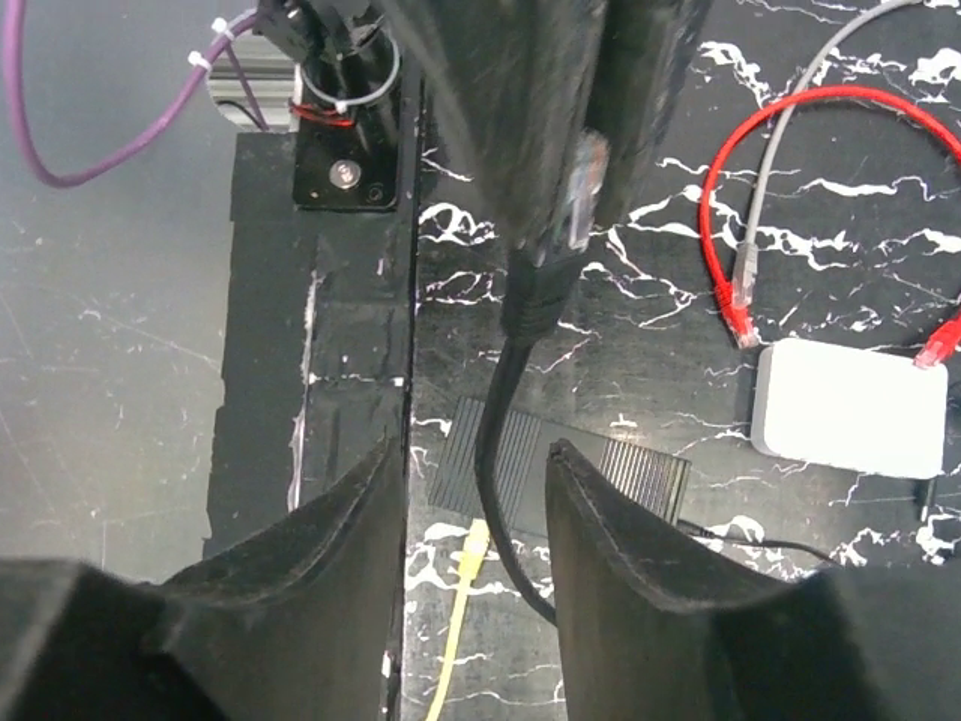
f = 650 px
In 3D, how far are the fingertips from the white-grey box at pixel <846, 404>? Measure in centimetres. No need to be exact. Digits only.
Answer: 32
